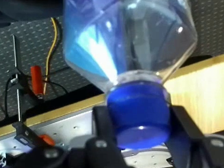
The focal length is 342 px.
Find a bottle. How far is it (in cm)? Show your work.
Position in the image: (128, 15)
Endpoints: (63, 38), (197, 38)
Size in pixels = 197 − 63 = 134 px
Actual size ≈ 7.1 cm
Distance = focal length × actual size ÷ size in pixels = 342 × 7.1 ÷ 134 = 18.1 cm
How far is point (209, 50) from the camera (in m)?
1.631
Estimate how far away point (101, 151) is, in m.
0.123
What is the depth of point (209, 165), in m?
0.115
